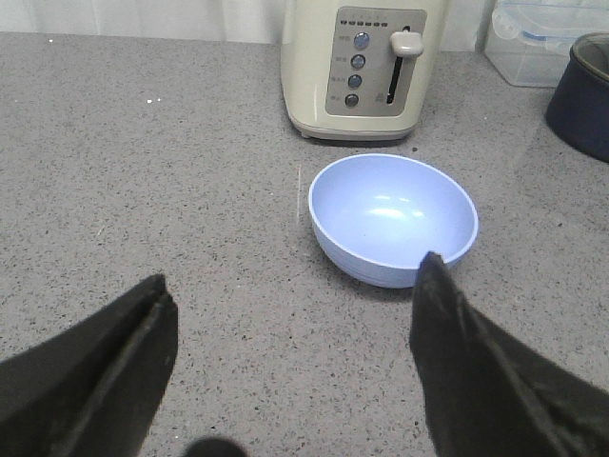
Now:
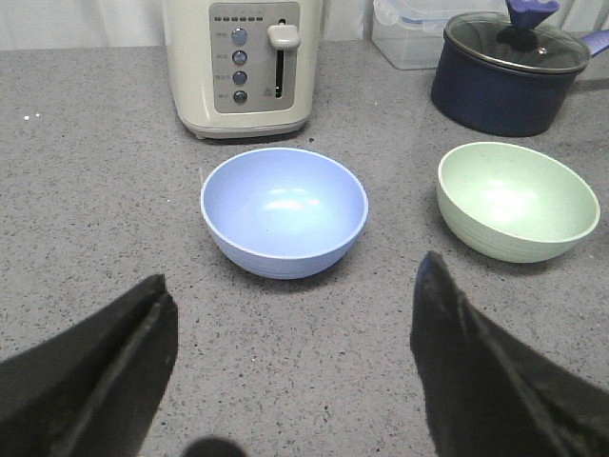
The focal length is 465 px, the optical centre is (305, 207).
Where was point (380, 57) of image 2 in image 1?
[491, 71]
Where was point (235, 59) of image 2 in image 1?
[353, 63]
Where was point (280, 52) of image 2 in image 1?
[398, 59]
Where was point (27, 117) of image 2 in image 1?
[149, 101]
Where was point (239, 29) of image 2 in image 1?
[362, 34]
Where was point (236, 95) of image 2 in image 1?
[348, 98]
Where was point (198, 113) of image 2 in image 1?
[307, 112]
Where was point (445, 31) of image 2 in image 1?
[572, 51]
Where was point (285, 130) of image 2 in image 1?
[391, 137]
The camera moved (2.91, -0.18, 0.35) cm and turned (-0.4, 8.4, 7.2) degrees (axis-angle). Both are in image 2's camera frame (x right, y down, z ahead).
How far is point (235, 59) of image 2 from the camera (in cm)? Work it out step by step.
In image 1: (353, 63)
Lens distortion: small
Corrected for the turn = (353, 63) rotated by (0.4, -8.4, -7.2) degrees = (266, 59)
Disparity in x = 266 - 235 = 31 px
Pixels from centre = 266 - 305 = -39 px
Depth = (focal length · move right - pixels from centre · move ahead) / disparity = (465 · 2.91 - (-39) · 0.35) / 31 = (1353.15 - (-13.65)) / 31 = 1366.8 / 31 = 44.1 cm
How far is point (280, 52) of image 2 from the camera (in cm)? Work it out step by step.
In image 1: (398, 59)
Lens distortion: small
Corrected for the turn = (398, 59) rotated by (0.4, -8.4, -7.2) degrees = (310, 52)
Disparity in x = 310 - 280 = 30 px
Pixels from centre = 310 - 305 = 5 px
Depth = (focal length · move right - pixels from centre · move ahead) / disparity = (465 · 2.91 - 5 · 0.35) / 30 = (1353.15 - 1.75) / 30 = 1351.4 / 30 = 45.0 cm
